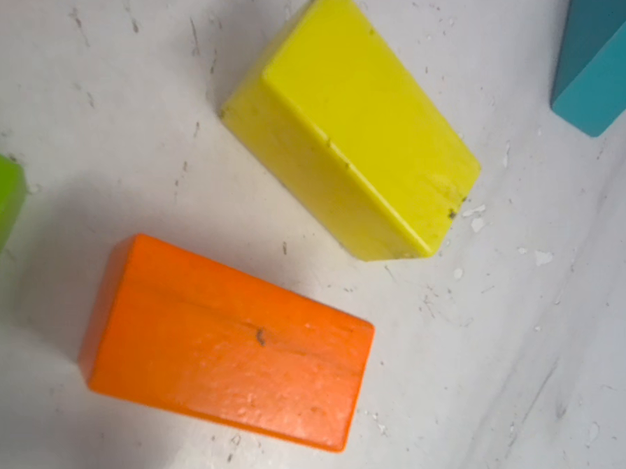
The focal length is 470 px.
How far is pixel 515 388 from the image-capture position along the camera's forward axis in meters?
0.183

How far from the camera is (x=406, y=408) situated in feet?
0.510

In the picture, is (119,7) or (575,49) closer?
(119,7)

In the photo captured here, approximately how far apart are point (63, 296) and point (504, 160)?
0.511ft

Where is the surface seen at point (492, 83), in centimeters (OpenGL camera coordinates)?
(6.1, 4.9, -18.5)

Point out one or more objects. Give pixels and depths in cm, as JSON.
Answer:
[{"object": "orange block", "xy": [228, 344], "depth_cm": 9.4}, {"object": "yellow block", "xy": [356, 118], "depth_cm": 11.6}, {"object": "teal triangle", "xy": [617, 50], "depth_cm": 19.2}]

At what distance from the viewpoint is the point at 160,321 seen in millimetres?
87

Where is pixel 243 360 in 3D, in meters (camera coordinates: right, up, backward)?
(-0.015, -0.025, -0.095)

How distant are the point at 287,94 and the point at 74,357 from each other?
0.075m

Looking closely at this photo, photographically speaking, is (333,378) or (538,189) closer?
(333,378)

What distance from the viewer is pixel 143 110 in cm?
11.7

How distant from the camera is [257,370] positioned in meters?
0.097

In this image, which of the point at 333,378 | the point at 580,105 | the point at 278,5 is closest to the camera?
the point at 333,378

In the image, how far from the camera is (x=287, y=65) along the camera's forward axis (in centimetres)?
10.7

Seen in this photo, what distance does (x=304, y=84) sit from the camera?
0.358 ft

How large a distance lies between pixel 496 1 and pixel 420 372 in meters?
0.126

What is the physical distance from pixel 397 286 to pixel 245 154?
0.063 meters

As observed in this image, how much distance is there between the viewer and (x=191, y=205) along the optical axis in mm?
122
